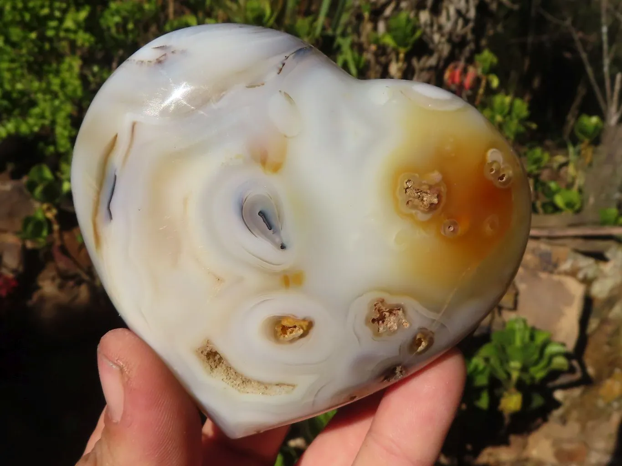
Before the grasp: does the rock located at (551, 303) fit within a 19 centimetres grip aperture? yes
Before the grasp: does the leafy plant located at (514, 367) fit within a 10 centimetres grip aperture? yes
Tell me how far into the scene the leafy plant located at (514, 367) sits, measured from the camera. 58.7 centimetres
